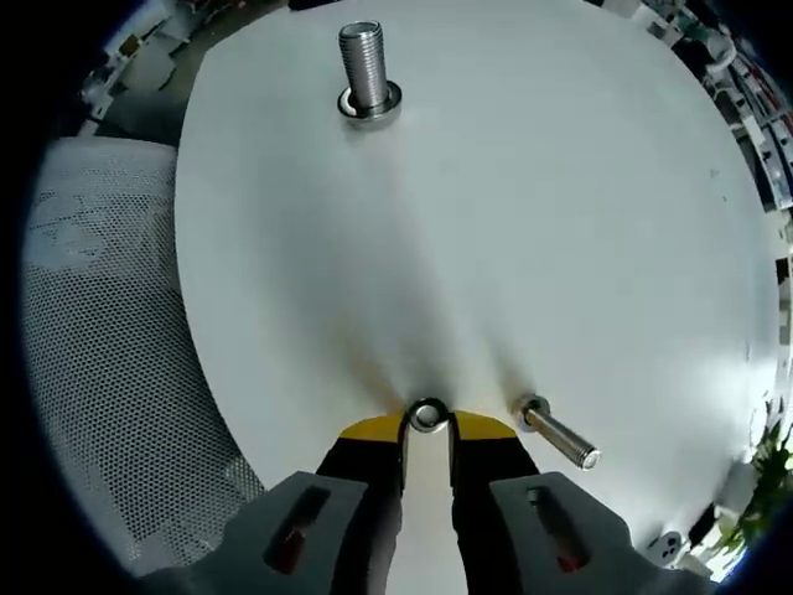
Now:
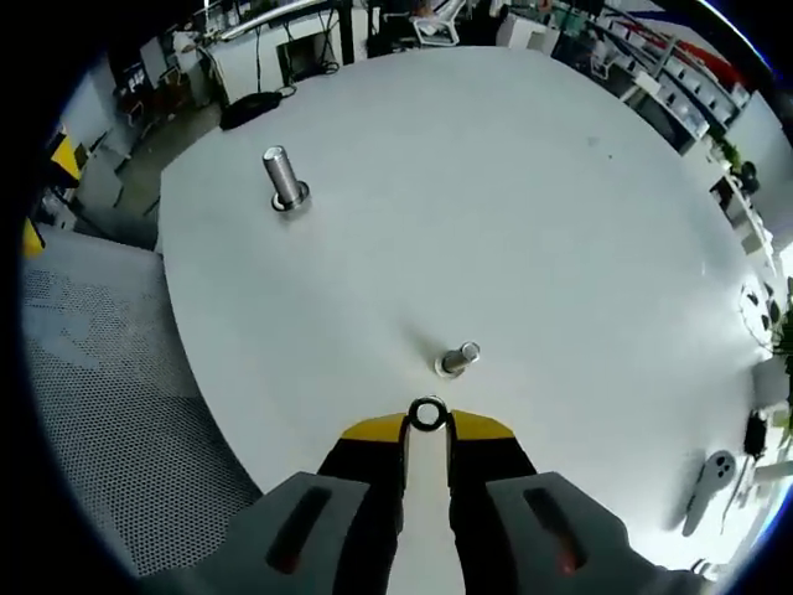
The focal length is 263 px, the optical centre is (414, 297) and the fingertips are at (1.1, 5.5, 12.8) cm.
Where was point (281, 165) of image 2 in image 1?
[369, 49]
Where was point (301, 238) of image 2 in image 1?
[372, 164]
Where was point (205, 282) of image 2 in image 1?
[222, 198]
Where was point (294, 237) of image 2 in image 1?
[362, 161]
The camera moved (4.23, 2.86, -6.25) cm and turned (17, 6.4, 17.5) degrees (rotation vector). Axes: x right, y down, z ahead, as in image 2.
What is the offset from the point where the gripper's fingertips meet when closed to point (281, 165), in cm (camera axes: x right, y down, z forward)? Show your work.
Match in image 1: (369, 49)
Lens distortion: too large to triangulate
Depth by eye: about 16.1 cm
Right of the camera: about -10.0 cm
Down from the camera: about -9.9 cm
From the fingertips = (right, down, depth) - fingertips = (-10.0, -9.9, 16.1) - (1.1, 5.5, 12.8) = (-11.1, -15.4, 3.3) cm
If I closed now, would that point be between the fingertips? no
